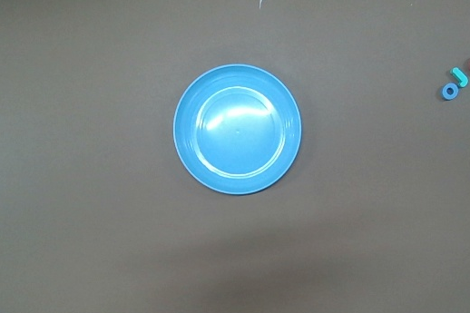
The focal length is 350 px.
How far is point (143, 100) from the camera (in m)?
0.557
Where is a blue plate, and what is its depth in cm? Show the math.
Location: (237, 121)
Endpoints: (237, 64), (237, 194)
Span in the image = 194 - 64 = 130 px
True span ≈ 19.8 cm
Distance = focal length × true span / span in the image = 350 × 19.8 / 130 = 53.3 cm
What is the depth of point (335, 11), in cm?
53.9
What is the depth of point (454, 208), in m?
0.573
